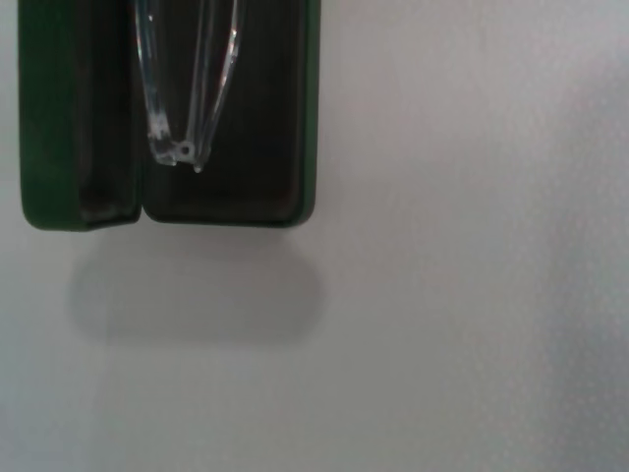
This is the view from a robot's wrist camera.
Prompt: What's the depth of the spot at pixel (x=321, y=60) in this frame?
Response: 22.6 centimetres.

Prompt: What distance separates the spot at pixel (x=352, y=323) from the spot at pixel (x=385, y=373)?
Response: 2.3 centimetres.

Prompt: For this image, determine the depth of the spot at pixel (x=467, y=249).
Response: 21.7 centimetres.

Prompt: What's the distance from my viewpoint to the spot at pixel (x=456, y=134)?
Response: 21.5 centimetres.

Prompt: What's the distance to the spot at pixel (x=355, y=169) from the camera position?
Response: 22.6 centimetres.

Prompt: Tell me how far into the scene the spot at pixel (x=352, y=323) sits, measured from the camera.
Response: 23.1 centimetres.

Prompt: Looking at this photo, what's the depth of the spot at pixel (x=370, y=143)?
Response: 22.4 centimetres.

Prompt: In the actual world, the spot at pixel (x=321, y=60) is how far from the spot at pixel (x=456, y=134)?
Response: 5.8 centimetres.

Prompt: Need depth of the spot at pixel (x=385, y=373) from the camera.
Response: 22.9 centimetres.

